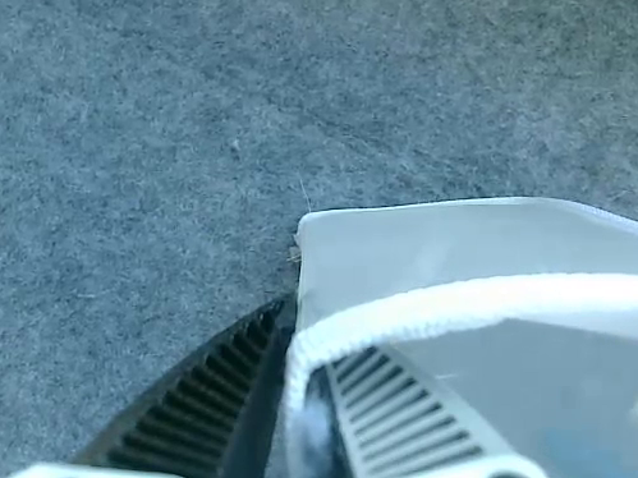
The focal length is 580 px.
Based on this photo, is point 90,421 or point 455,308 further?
point 90,421

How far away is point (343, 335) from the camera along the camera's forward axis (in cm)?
11.1

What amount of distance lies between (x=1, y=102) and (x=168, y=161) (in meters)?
0.079

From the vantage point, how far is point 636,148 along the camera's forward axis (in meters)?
0.256

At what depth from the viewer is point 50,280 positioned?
24.5 centimetres

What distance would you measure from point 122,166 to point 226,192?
47 millimetres

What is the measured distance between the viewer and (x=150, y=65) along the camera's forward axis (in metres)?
0.259

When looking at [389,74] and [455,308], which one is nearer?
[455,308]

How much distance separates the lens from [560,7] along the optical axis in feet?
0.868

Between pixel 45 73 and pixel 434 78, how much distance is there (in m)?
0.175

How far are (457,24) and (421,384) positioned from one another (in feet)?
0.681

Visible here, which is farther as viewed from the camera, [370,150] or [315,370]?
[370,150]

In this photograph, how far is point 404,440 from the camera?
9.1 cm

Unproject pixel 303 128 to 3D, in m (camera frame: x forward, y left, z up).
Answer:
(0.255, 0.007, 0.049)

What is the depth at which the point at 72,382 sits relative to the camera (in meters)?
0.239

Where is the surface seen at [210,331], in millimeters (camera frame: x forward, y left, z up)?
(243, 46, -39)

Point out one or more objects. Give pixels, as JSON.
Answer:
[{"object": "pouch", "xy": [482, 251]}]

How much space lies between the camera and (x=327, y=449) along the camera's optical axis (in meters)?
0.106
